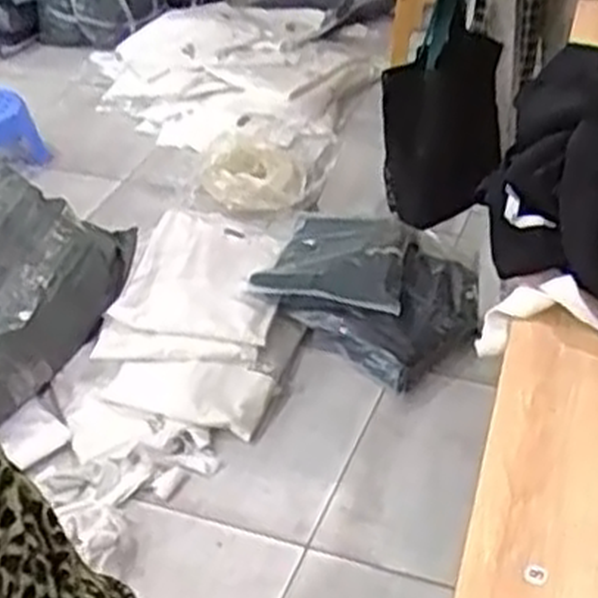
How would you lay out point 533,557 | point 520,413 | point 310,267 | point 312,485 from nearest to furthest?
point 533,557, point 520,413, point 312,485, point 310,267

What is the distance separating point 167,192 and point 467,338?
747mm

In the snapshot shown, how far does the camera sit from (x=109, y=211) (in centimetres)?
209.5

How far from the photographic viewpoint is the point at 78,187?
7.271ft

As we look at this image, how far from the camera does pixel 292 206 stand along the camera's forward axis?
1916mm

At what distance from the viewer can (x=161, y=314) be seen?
1.66 meters

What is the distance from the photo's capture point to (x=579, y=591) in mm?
488

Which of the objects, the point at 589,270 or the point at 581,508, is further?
the point at 589,270

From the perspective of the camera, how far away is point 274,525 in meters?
1.43

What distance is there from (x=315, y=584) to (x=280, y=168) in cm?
94.6

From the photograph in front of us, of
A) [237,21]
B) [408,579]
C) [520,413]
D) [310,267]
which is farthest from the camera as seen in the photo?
[237,21]

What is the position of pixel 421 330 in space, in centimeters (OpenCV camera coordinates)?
(20.2, 5.2, 158.2)

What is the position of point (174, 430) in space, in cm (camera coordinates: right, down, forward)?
(-19.7, 21.0, 156.2)

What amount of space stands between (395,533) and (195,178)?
913 millimetres

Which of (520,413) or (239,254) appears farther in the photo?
(239,254)

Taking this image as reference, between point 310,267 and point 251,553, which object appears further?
point 310,267

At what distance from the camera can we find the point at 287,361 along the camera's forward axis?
5.481 feet

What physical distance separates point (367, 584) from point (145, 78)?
1.44 m

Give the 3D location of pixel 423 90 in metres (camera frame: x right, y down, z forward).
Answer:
(0.167, -0.280, 1.293)

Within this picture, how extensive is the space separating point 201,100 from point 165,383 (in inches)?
34.04

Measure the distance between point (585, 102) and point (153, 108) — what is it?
1675 mm

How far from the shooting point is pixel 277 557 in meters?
1.39

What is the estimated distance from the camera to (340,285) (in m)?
1.66
